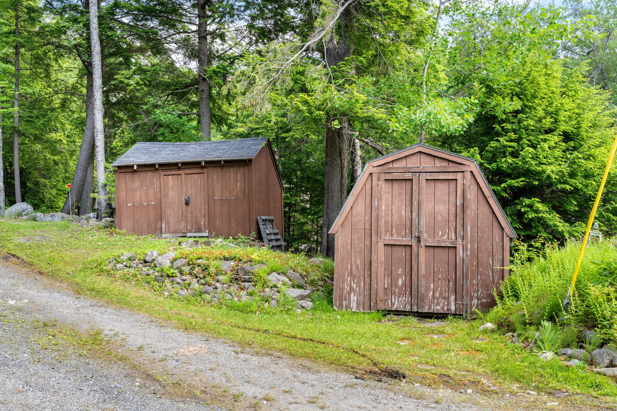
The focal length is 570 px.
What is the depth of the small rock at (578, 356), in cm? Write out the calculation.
Edges: (569, 352), (590, 358)
Physical size ≈ 24.0 cm
Apparent size = sqrt((590 - 569)^2 + (358 - 352)^2) = 22 px
Distance from the camera = focal length * physical size / apparent size = 570 * 24.0 / 22 = 621.8 cm
